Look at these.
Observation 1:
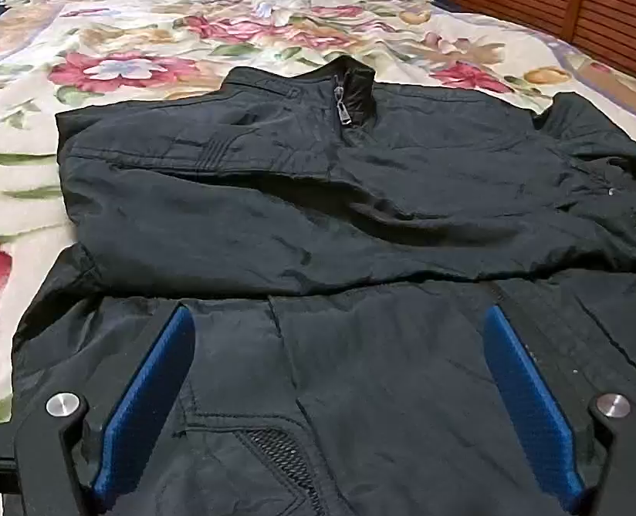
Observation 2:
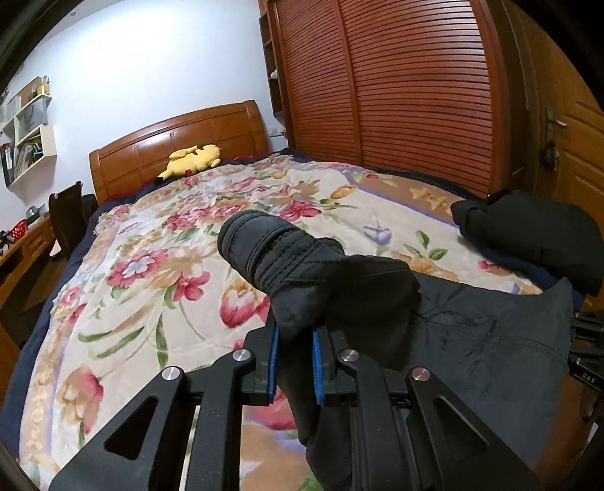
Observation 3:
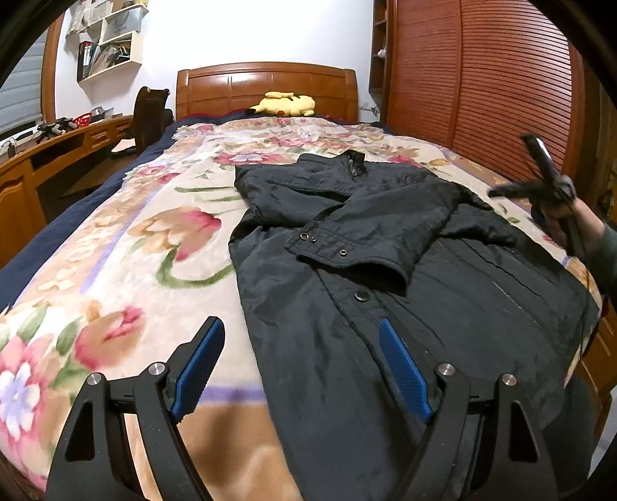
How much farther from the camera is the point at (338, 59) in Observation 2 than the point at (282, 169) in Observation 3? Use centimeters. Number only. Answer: 44.4
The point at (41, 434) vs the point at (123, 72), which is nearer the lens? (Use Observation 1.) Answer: point at (41, 434)
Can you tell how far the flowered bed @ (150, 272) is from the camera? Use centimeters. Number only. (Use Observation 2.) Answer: 51.2
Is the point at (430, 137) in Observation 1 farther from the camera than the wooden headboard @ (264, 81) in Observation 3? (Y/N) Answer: N.
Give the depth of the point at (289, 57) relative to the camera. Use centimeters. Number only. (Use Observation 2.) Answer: 117.1
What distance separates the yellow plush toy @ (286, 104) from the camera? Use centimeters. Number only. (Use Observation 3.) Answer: 139.6
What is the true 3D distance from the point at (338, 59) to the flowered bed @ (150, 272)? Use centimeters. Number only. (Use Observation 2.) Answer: 120.7
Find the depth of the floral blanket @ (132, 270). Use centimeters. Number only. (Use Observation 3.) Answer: 22.6
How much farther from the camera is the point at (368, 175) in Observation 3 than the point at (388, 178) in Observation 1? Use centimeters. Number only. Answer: 18.7
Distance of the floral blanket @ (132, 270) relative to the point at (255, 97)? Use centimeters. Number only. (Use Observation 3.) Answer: 170.7
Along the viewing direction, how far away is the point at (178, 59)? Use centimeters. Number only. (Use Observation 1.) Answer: 59.3
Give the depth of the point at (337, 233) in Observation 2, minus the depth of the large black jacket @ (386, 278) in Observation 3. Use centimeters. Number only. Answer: 30.4
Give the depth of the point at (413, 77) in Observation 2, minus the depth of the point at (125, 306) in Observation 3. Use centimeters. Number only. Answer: 41.3
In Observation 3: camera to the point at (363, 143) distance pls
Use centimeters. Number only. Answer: 91.4
